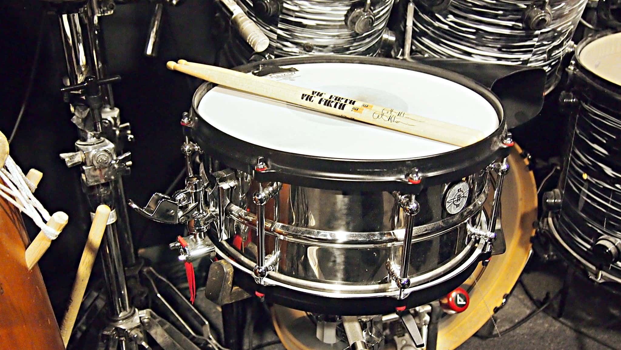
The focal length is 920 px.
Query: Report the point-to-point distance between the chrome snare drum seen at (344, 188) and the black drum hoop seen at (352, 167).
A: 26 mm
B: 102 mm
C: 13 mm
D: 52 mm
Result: A
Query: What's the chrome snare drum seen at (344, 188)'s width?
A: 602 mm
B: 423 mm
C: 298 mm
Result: B
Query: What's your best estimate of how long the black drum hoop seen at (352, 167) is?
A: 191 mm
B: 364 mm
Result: B
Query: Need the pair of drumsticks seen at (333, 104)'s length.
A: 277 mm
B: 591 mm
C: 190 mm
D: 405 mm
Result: D
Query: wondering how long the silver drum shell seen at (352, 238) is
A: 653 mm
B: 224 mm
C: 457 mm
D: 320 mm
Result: D
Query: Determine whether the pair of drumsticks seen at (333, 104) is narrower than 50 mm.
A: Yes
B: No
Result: A
